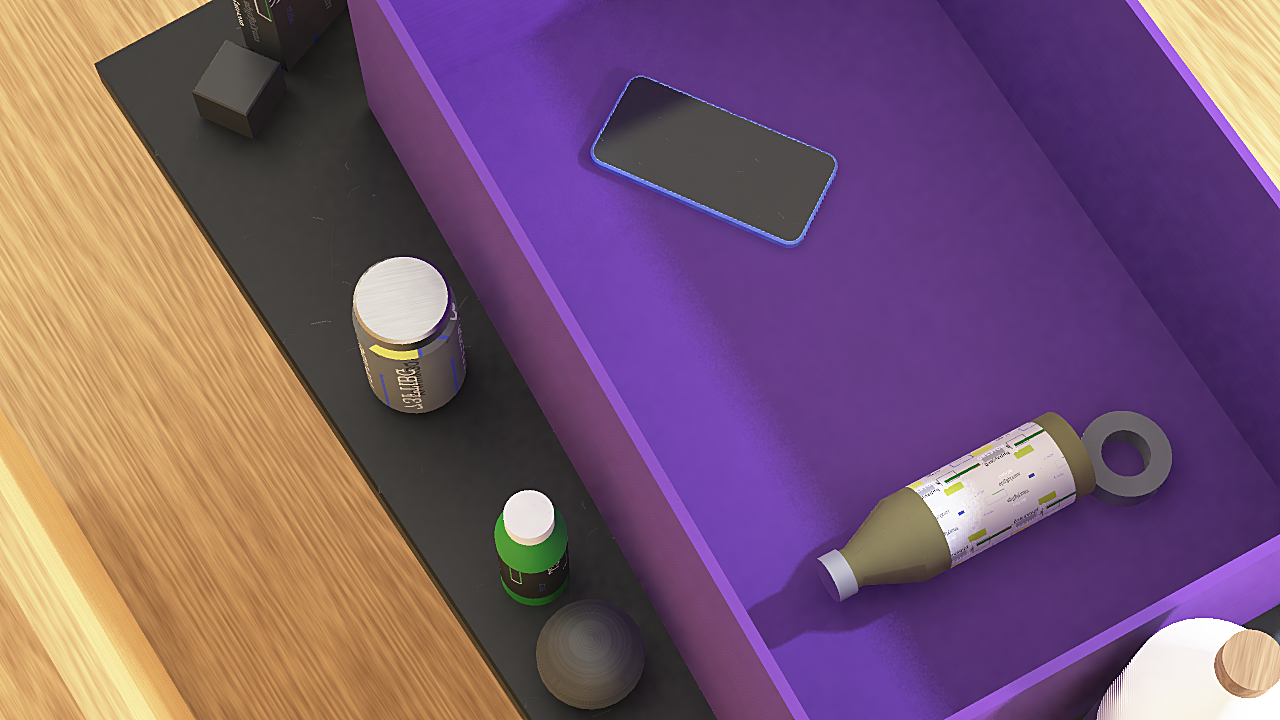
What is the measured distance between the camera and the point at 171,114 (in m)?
1.508

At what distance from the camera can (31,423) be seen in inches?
82.97

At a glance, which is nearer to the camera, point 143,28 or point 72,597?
point 72,597

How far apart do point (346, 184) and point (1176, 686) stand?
681mm

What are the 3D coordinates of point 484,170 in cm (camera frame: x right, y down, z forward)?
(-8.9, -10.9, 124.5)

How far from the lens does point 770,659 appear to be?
3.716 ft

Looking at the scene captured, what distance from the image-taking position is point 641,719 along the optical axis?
1343mm

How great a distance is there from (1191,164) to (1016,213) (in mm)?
186

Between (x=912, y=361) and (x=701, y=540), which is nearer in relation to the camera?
(x=701, y=540)

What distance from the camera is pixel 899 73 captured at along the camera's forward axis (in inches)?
60.00

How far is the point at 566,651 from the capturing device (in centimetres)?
129.5

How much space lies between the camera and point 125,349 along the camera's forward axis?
2139 mm

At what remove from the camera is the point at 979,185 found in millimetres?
1489

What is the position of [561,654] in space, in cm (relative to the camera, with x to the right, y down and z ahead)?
(-4.7, 17.6, 129.6)

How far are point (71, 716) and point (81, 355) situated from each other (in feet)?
1.189

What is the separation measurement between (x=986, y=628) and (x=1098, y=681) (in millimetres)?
125

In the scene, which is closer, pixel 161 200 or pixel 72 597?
pixel 72 597
